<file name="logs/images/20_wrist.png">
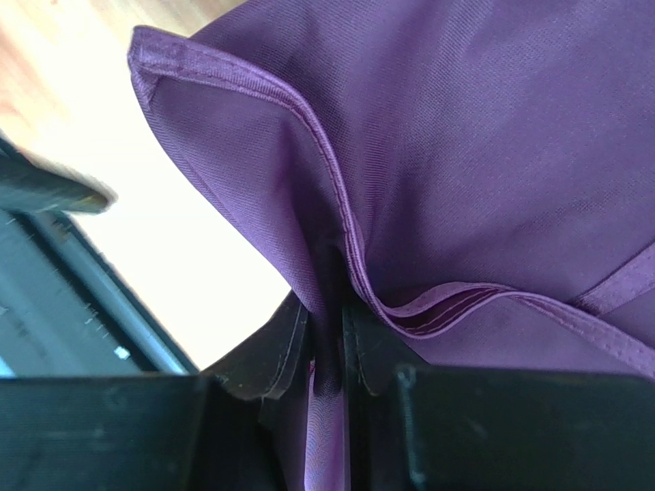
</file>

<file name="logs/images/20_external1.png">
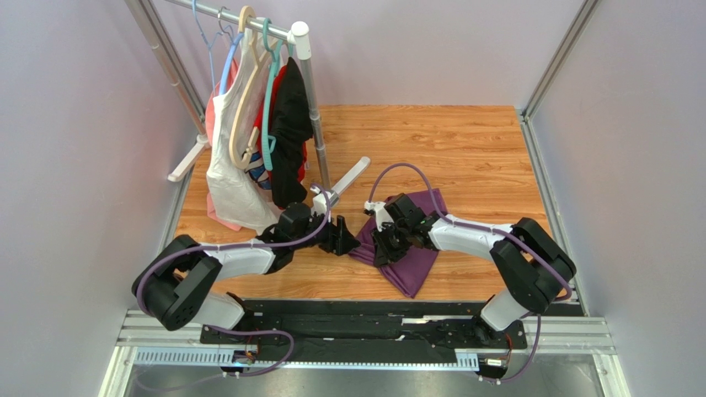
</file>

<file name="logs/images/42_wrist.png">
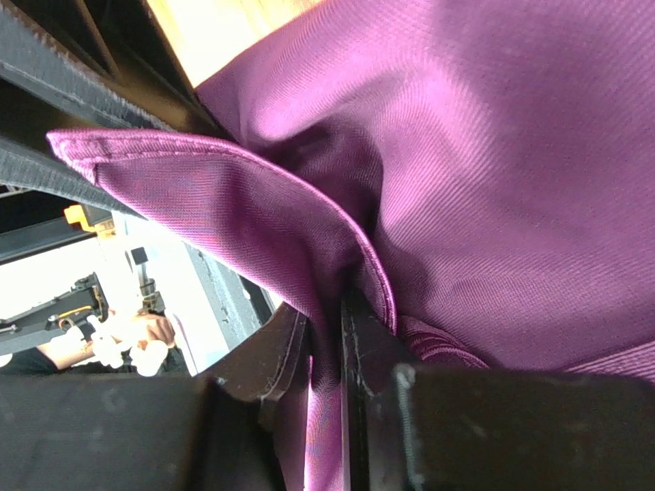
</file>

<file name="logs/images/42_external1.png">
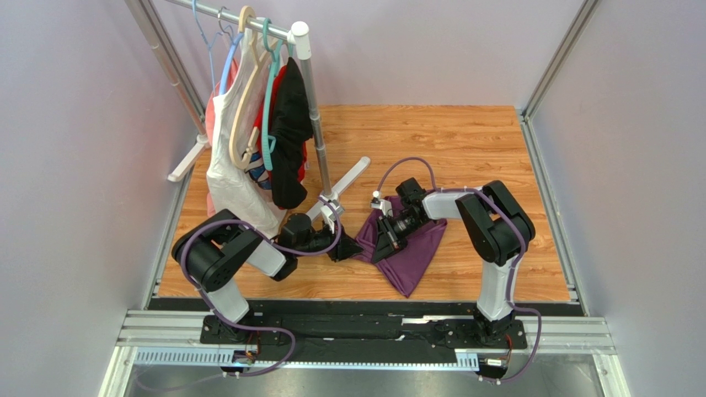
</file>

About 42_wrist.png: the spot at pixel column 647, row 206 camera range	67 mm
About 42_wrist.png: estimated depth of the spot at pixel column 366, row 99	94 mm
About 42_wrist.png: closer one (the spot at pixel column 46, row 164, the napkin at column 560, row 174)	the napkin at column 560, row 174
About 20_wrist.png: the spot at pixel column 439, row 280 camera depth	130 mm
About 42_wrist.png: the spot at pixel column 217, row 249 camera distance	108 mm
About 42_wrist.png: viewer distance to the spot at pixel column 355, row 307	117 mm
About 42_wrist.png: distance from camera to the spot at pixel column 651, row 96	61 mm
